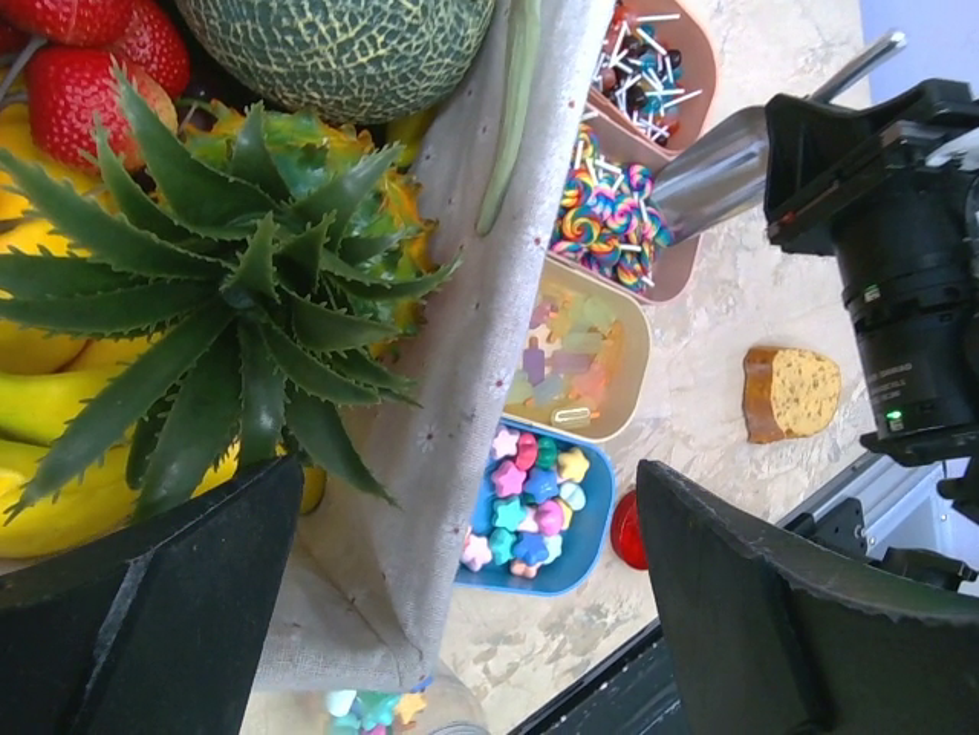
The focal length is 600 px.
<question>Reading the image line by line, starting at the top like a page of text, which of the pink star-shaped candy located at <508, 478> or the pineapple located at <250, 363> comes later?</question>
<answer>the pink star-shaped candy</answer>
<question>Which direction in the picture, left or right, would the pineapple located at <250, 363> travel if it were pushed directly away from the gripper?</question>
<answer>left</answer>
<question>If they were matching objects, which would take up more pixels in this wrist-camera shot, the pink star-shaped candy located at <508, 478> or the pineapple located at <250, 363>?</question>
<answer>the pineapple</answer>
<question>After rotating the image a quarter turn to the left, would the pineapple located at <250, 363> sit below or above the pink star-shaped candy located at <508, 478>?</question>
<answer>below</answer>
